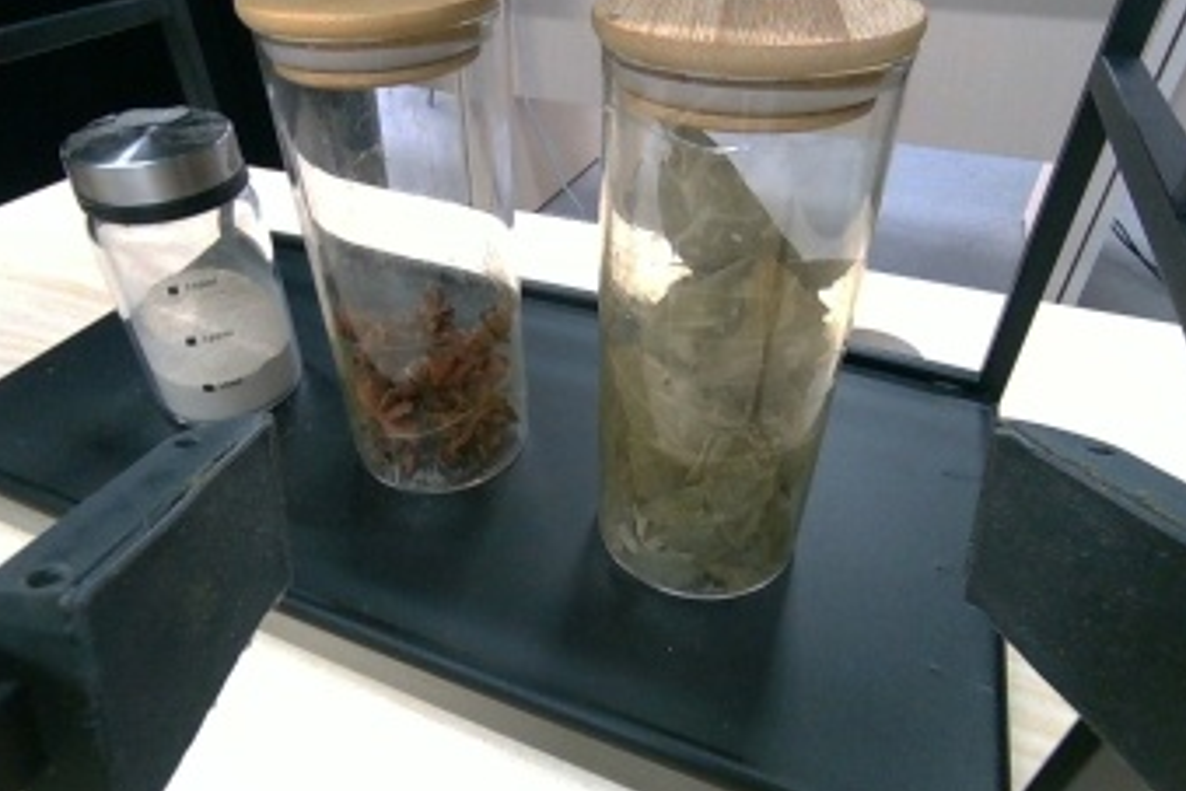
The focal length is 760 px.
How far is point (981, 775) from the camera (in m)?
0.186
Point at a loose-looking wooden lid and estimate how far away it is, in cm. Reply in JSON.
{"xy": [715, 29], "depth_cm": 14.1}
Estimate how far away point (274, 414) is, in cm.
30.7
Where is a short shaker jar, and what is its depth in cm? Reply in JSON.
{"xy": [152, 162], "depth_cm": 23.8}
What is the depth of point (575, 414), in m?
0.301
